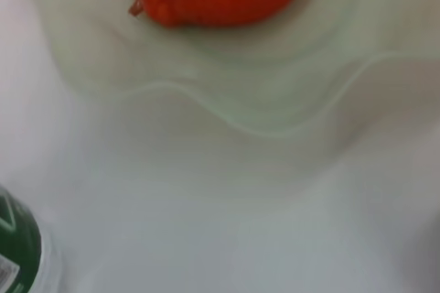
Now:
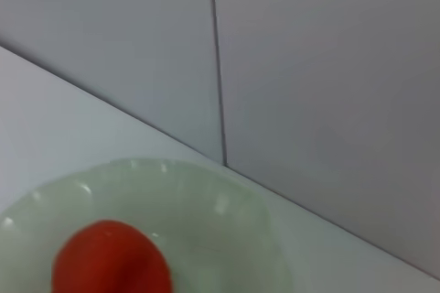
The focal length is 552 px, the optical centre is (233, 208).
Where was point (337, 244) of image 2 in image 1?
out of view
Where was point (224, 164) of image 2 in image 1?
out of view
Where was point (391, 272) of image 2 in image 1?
out of view
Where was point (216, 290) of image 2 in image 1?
out of view
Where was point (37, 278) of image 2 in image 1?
out of view
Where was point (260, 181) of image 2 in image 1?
out of view
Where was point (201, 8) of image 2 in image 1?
out of view
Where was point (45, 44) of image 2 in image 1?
out of view
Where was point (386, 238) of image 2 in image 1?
out of view
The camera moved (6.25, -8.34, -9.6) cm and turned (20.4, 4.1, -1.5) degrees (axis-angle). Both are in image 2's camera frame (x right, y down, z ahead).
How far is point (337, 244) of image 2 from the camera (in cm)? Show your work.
Match in image 1: out of view, so can't triangulate
Estimated depth ≈ 43.2 cm
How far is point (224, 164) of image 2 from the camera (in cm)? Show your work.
Match in image 1: out of view, so can't triangulate
Estimated depth ≈ 50.0 cm
